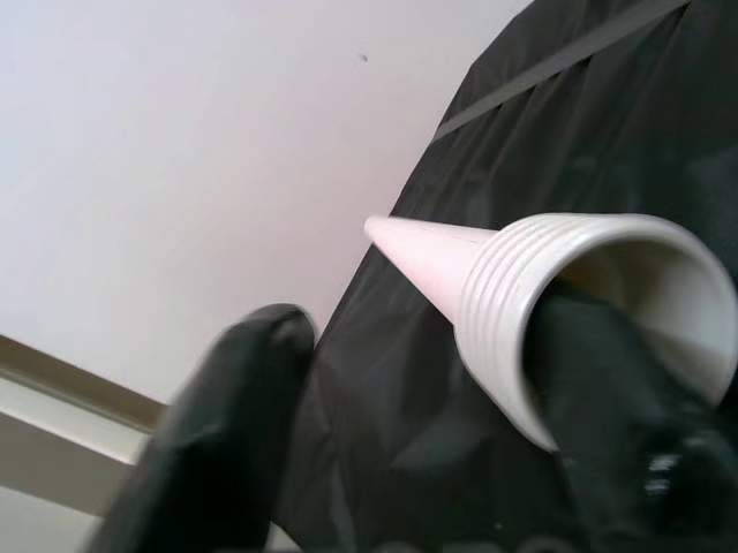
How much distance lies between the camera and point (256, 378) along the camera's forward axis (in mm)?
69

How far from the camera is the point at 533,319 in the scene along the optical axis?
77mm

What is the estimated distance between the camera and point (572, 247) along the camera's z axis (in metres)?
0.074

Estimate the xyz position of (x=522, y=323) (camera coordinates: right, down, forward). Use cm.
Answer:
(2.5, 0.9, 7.7)

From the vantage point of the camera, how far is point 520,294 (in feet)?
0.253

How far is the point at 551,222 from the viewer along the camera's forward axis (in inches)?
3.36

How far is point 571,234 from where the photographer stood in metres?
0.077

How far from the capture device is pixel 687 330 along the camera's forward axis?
87 mm

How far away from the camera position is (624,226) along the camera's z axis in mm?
75

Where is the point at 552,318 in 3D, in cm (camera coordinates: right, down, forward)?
(2.9, 0.8, 7.4)

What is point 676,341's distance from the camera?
89 millimetres
